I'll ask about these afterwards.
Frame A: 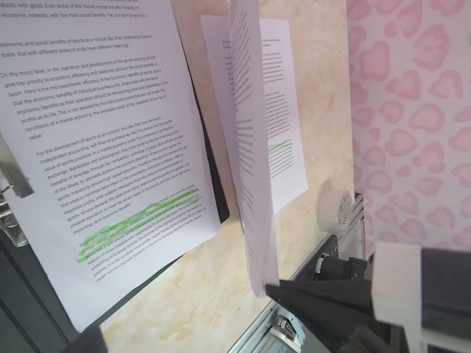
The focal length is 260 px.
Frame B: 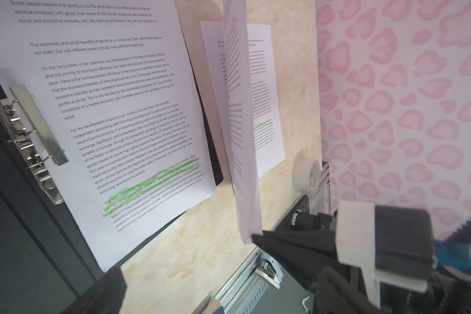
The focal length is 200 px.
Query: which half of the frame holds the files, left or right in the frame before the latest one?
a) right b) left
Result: b)
